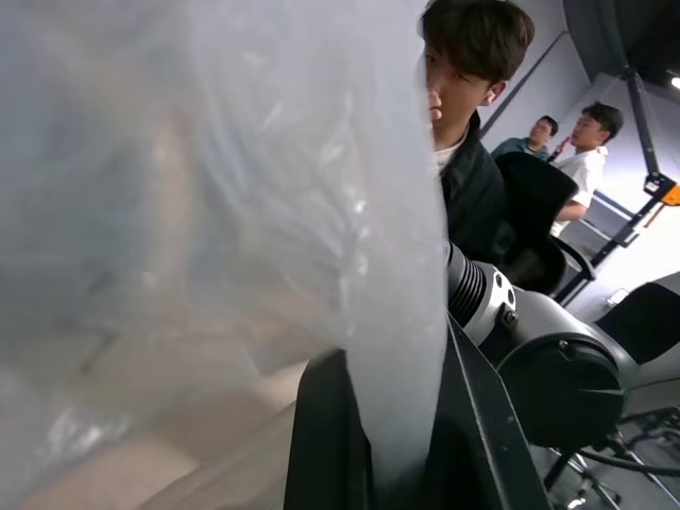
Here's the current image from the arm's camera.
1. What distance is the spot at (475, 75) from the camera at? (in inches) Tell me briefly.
The z-distance from the camera to the spot at (475, 75) is 29.9 inches.
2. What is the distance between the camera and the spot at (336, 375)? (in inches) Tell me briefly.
The camera sees the spot at (336, 375) at a depth of 2.5 inches.
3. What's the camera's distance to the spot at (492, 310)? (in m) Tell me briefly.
The spot at (492, 310) has a depth from the camera of 0.211 meters.
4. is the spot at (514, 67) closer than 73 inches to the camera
Yes.
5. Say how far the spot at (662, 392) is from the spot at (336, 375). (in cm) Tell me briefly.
The distance from the spot at (662, 392) to the spot at (336, 375) is 24.8 centimeters.
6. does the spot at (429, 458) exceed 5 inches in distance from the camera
No.
